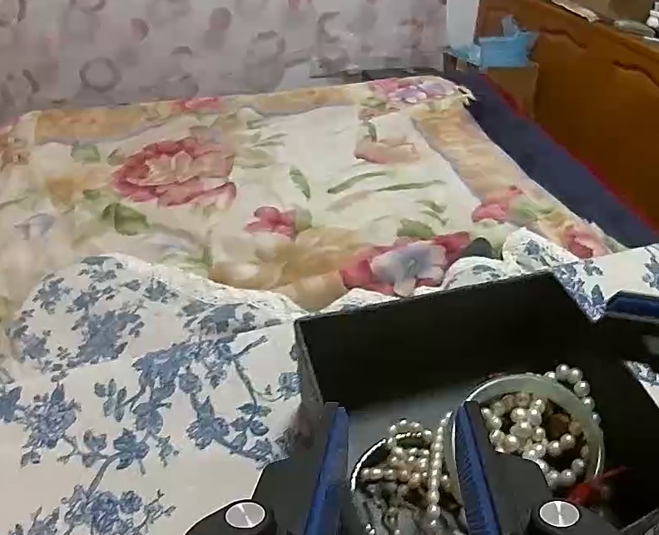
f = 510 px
### What's the spatial distance between the point at (197, 387) and the point at (278, 444)? Answer in cm.
About 5.4 centimetres, straight-line.

### Are the camera and the point at (274, 518) separated by more than 5 centimetres? Yes or no?
Yes.

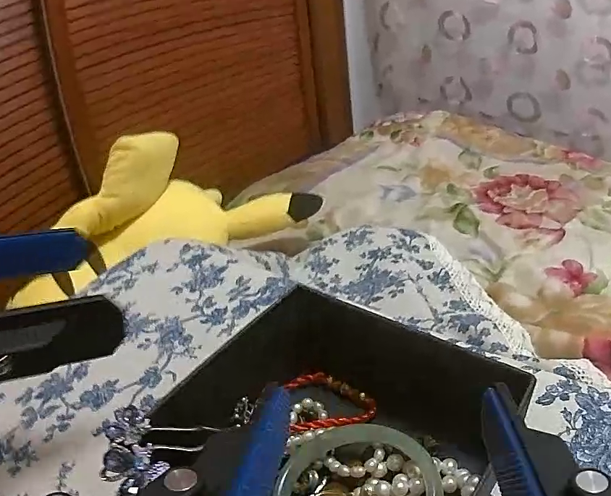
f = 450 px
### What's the spatial distance between the point at (572, 89) and the point at (587, 404)? Answer in cm.
About 185.3 centimetres, straight-line.

### Are the camera and the point at (272, 183) separated by more than 70 centimetres? Yes or no?
Yes.

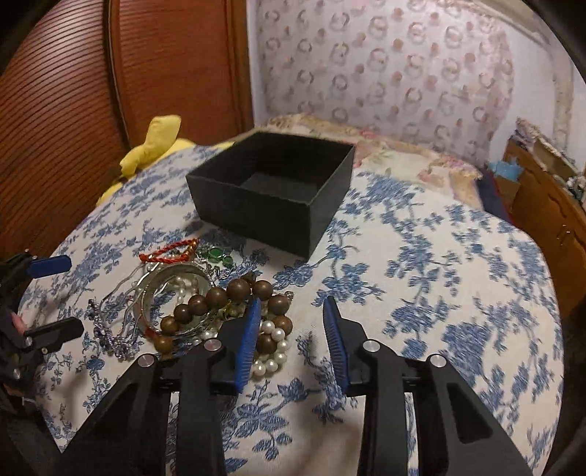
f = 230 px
### What's the spatial distance between the point at (232, 203) and the point at (197, 122)? Answer in cm.
About 104.9 centimetres, straight-line.

### Are the camera and the point at (232, 203) separated by more than 10 centimetres? Yes or no?
Yes.

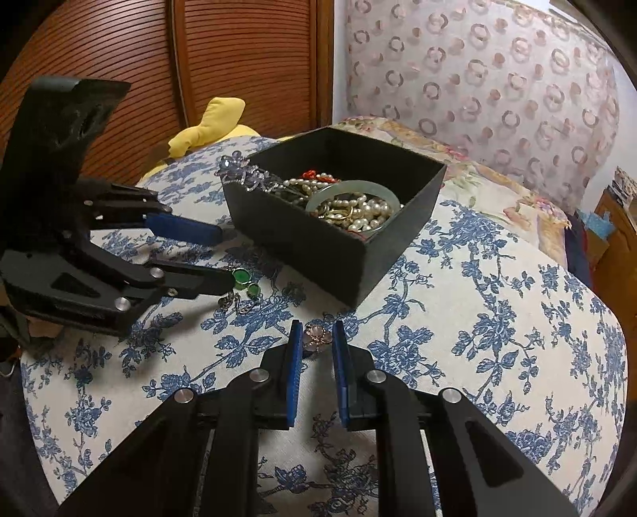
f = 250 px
### What's the spatial distance between the point at (323, 100) and the point at (407, 196)? Answer in cm.
About 141.5 centimetres, straight-line.

### Are the camera and the point at (323, 100) separated by more than 300 centimetres? Yes or no?
No.

